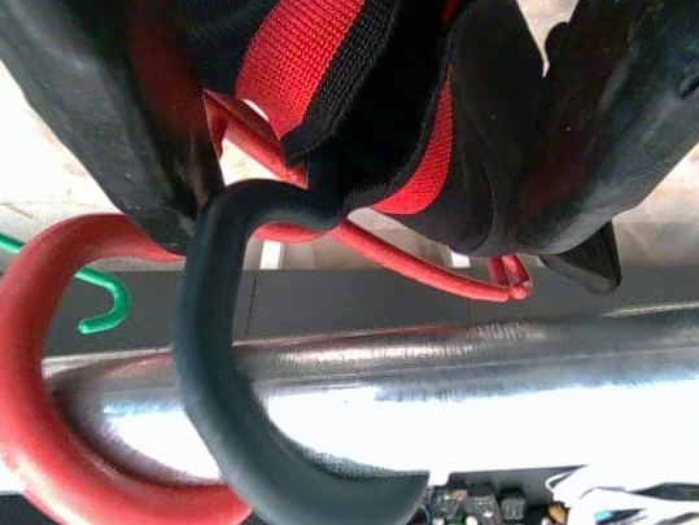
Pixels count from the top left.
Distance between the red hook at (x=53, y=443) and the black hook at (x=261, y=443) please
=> 1.0 inches
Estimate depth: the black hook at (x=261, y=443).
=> 2.5 inches
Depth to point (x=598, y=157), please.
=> 2.7 inches
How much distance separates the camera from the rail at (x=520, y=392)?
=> 3.0 inches
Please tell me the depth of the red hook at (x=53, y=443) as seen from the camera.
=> 2.5 inches
